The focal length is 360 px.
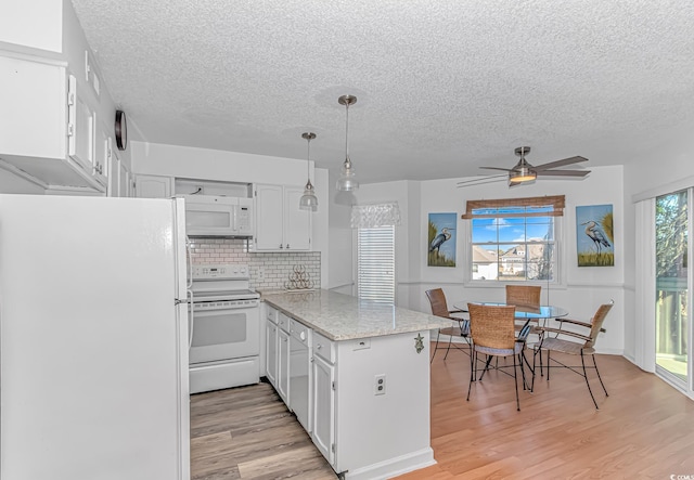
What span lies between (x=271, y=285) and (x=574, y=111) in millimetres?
3417

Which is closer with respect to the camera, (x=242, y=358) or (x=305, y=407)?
(x=305, y=407)

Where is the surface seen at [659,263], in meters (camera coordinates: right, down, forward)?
(3.43, 0.26, 3.95)

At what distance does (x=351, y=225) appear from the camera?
5.92m

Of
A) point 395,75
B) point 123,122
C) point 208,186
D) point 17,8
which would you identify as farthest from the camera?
point 208,186

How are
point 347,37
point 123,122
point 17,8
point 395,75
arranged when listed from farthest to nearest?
1. point 123,122
2. point 395,75
3. point 347,37
4. point 17,8

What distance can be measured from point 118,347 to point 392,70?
6.84 ft

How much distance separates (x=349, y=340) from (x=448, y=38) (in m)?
1.72

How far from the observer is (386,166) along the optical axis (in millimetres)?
4660

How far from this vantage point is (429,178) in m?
5.44

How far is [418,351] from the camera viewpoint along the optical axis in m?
2.32

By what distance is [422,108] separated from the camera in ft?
9.14

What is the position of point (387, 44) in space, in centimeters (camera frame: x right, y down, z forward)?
(21, -103, 190)

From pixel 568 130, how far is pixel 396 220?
2.73 m

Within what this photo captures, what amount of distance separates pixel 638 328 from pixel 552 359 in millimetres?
993

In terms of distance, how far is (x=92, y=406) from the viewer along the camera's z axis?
163 centimetres

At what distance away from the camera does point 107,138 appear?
7.72 ft

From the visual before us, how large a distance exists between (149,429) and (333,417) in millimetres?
965

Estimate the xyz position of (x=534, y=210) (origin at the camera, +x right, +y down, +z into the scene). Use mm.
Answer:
(2623, -411, 5062)

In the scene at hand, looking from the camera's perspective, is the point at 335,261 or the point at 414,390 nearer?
the point at 414,390

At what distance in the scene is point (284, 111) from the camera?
283 cm

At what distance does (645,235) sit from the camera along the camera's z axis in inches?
161

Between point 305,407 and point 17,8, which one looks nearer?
point 17,8
